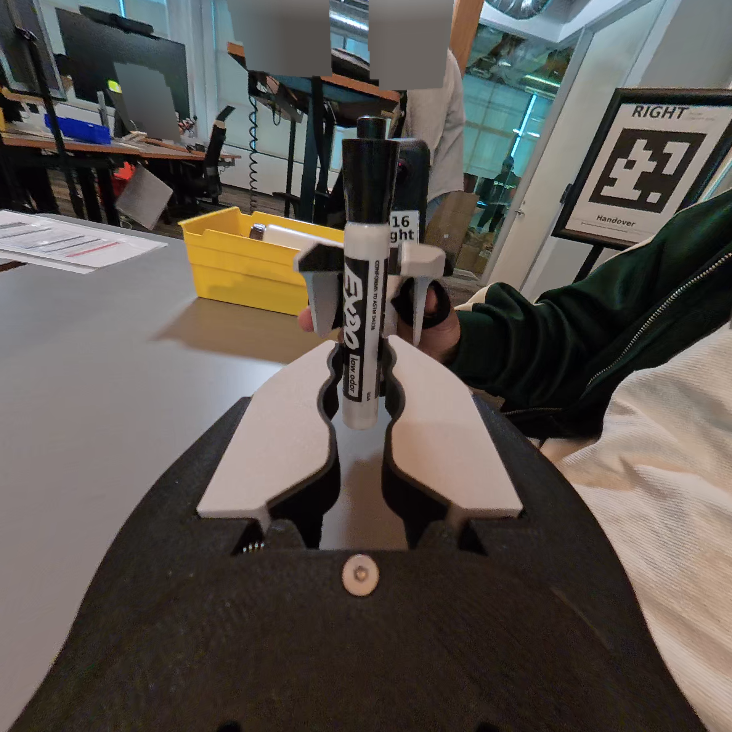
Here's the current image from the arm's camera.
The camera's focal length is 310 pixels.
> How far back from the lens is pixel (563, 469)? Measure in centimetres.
About 29.9 cm.
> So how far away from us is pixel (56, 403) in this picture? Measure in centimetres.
About 24.8 cm from the camera.
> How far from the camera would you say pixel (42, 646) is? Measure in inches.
Maybe 5.5 in.
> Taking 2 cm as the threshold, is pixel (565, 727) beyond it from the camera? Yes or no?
Yes.
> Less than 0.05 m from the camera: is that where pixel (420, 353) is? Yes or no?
No.
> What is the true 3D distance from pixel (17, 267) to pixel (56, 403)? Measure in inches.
Straight line: 12.9 in.
